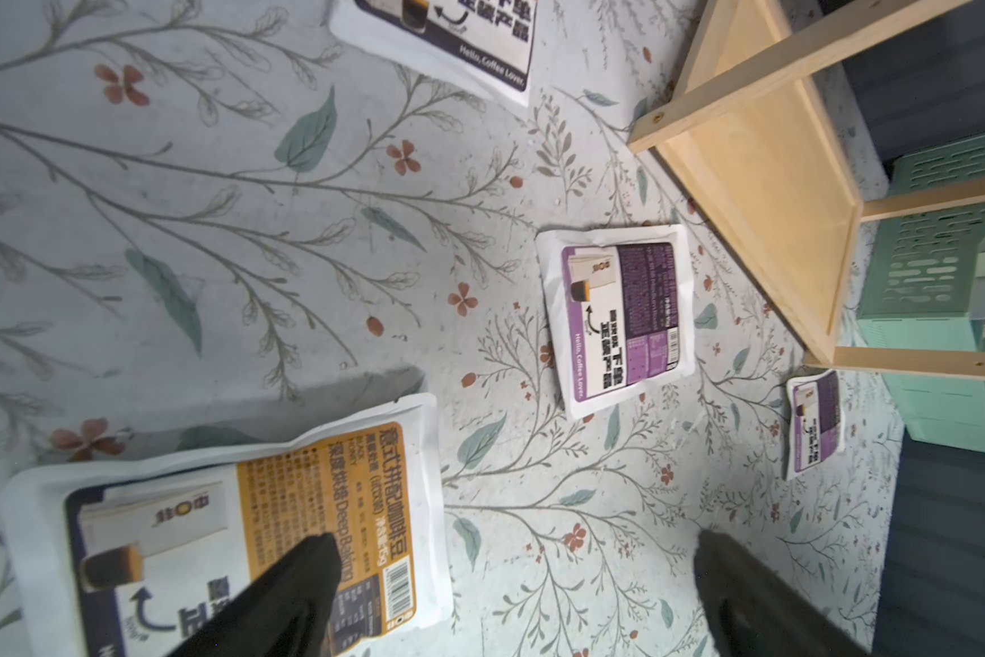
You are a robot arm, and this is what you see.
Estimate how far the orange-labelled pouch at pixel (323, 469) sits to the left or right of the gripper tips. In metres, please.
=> left by 0.069
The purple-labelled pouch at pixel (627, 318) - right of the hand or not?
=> yep
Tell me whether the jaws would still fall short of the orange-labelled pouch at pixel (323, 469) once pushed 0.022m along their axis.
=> yep
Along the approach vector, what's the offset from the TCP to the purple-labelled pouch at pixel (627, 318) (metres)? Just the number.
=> 0.143
